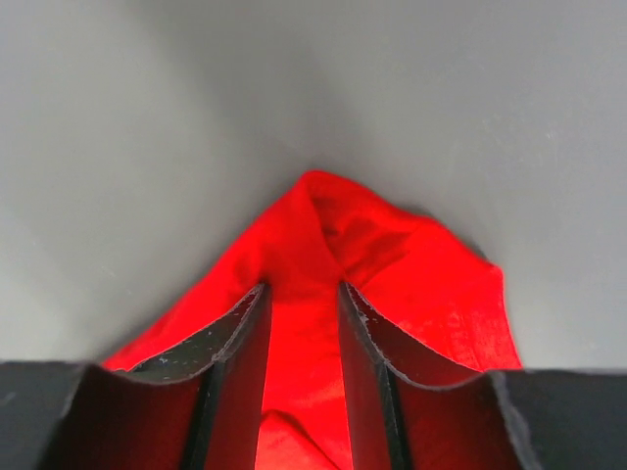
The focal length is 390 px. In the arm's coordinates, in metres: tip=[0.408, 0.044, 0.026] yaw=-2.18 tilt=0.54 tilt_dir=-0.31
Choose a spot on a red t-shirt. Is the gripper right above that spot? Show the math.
Red t-shirt: pixel (393, 264)
Where the gripper would land: (304, 289)
Gap right in the picture: about 0.032 m
Gap up in the picture: about 0.013 m
Picture right, in the arm's axes = (cos(yaw), sin(yaw)) = (cos(-2.18), sin(-2.18)) = (-0.572, -0.820)
Picture up, in the arm's axes = (-sin(yaw), cos(yaw)) = (0.820, -0.572)
Move = gap right * picture right + gap up * picture up = 0.032 * (-0.572, -0.820) + 0.013 * (0.820, -0.572) = (-0.008, -0.034) m
Goal = tip + move = (0.408, 0.044) + (-0.008, -0.034) = (0.400, 0.010) m
Distance to move = sqrt((-0.008)^2 + (-0.034)^2) = 0.035 m
Lined up (within 0.02 m)? 0.035 >= 0.02, so no
